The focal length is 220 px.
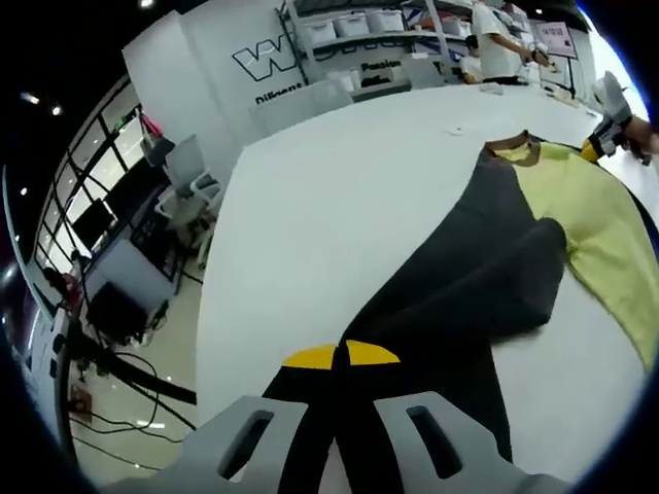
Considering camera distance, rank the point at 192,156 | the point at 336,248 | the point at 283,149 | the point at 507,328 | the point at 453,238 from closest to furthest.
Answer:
the point at 507,328 → the point at 453,238 → the point at 336,248 → the point at 283,149 → the point at 192,156

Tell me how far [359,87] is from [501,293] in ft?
6.892

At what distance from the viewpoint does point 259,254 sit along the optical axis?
24.0cm

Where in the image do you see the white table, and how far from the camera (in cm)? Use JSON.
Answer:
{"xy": [330, 216], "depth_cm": 24.7}

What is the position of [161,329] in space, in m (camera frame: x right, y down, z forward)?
(-1.437, 0.688, 1.290)

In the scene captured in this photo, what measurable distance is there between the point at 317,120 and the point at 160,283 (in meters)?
1.705

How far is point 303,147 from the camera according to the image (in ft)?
1.583

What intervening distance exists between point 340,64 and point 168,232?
8.143ft

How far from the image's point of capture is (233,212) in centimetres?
35.0

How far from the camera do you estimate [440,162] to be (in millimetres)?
263

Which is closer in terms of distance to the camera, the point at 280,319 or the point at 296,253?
the point at 280,319

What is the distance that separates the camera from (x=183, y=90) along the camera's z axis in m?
1.318

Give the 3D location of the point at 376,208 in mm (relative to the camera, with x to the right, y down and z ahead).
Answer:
(46, -42, 232)

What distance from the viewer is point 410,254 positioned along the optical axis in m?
0.175

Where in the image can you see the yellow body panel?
[597,220]

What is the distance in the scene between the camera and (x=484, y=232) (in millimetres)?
157

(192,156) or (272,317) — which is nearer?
(272,317)

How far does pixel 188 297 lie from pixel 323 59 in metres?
2.731

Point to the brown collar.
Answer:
(515, 151)

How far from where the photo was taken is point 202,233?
1.854 meters
